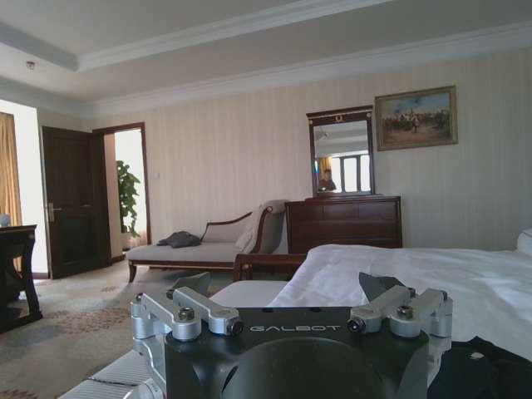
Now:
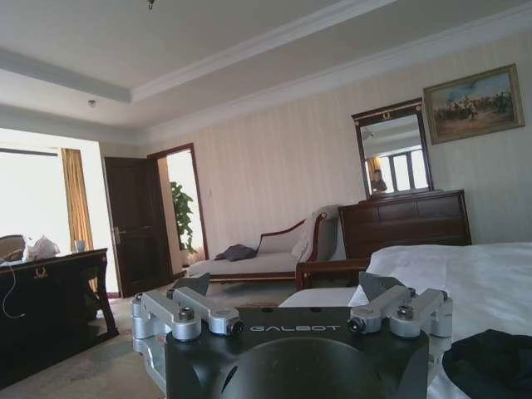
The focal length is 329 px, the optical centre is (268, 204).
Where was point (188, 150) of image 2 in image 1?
[138, 129]
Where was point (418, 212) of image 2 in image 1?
[359, 213]
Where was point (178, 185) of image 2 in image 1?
[125, 165]
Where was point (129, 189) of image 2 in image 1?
[69, 163]
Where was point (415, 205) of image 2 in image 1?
[356, 207]
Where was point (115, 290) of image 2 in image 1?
[44, 270]
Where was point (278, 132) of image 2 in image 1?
[234, 122]
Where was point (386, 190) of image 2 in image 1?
[334, 190]
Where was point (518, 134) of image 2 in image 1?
[452, 150]
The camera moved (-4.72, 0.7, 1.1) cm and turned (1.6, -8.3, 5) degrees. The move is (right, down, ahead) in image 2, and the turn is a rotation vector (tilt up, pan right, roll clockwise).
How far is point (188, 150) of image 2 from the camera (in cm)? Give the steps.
In image 1: (138, 129)
Lens distortion: small
Corrected for the turn = (138, 129) rotated by (-1.6, 8.3, -5) degrees = (186, 151)
Shift in x = 186 - 188 = -2 px, too small to triangulate
Estimated depth ≈ 480.1 cm
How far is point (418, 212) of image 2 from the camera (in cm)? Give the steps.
In image 1: (359, 213)
Lens distortion: small
Corrected for the turn = (359, 213) rotated by (-1.6, 8.3, -5) degrees = (414, 212)
Shift in x = 414 - 418 = -4 px, too small to triangulate
Estimated depth ≈ 310.1 cm
